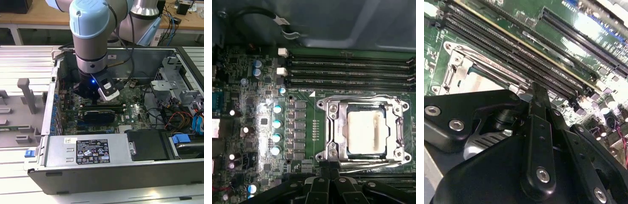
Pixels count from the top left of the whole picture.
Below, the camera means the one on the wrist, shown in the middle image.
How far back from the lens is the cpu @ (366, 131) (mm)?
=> 173 millimeters.
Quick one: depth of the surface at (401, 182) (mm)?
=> 172 millimeters.
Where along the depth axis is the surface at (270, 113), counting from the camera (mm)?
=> 180 millimeters.
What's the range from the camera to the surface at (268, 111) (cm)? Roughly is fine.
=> 18 centimeters.
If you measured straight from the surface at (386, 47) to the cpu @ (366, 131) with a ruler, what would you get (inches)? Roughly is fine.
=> 4 inches.
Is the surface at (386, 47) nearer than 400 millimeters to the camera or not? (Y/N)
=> Y.
